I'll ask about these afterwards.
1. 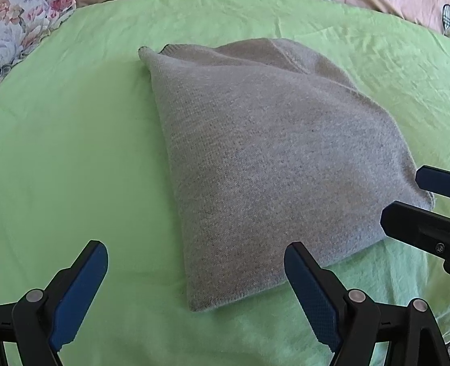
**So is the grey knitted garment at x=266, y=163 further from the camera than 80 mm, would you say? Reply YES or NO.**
YES

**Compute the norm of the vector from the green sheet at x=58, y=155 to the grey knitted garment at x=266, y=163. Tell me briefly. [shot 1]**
I get 208 mm.

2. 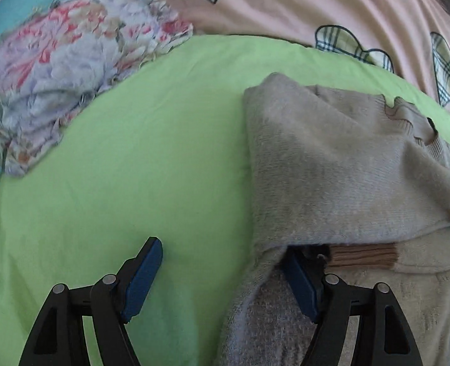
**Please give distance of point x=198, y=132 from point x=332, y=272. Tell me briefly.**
It's about 151 mm.

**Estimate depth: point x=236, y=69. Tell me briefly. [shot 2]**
It's 224 mm away.

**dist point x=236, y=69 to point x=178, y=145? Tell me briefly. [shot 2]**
roughly 144 mm

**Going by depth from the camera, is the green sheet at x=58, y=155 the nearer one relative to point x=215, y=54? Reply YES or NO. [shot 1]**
YES

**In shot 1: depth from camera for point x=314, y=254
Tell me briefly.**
149 mm from the camera.

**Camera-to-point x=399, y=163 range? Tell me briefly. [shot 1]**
Depth: 201 mm.

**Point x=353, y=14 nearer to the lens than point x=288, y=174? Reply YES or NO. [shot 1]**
NO

